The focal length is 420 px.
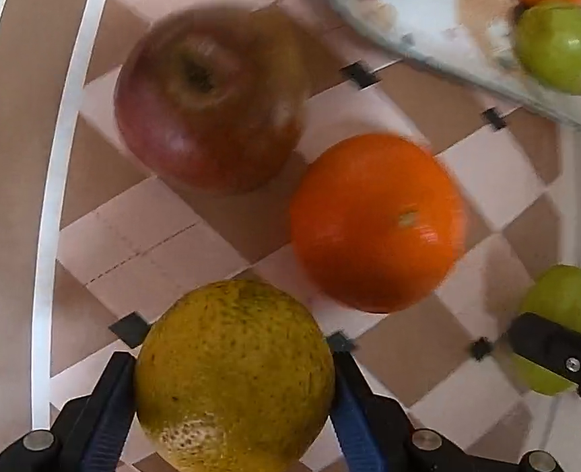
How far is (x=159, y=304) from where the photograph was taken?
0.146 m

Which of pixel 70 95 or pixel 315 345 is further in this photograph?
pixel 70 95

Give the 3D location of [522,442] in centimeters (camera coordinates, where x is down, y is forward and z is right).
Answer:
(11.6, 19.3, 14.1)

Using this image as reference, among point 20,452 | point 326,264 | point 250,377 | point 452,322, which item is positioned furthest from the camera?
point 452,322

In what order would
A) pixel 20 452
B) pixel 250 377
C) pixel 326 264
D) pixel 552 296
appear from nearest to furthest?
1. pixel 20 452
2. pixel 250 377
3. pixel 326 264
4. pixel 552 296

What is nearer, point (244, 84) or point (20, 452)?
point (20, 452)

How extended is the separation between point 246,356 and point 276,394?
11 mm

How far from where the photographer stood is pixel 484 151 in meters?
0.189

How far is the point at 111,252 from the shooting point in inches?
5.58

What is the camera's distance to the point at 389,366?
0.170 m

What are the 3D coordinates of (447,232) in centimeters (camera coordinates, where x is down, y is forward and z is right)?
(-0.1, 12.5, 5.0)

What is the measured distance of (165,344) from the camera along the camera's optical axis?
93mm

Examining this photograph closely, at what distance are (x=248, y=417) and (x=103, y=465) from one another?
35 mm

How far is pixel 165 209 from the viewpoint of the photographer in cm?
14.8

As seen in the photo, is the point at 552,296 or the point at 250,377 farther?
the point at 552,296

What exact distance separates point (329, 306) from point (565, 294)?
105mm

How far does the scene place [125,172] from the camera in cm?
14.5

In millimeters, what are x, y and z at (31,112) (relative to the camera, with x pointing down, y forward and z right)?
(-51, 135, -101)

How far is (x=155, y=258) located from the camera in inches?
5.76

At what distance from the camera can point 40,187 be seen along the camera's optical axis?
13.5cm

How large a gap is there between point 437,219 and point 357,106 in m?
0.071

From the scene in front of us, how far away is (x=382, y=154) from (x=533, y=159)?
0.134 m

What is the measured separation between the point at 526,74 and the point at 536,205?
71mm
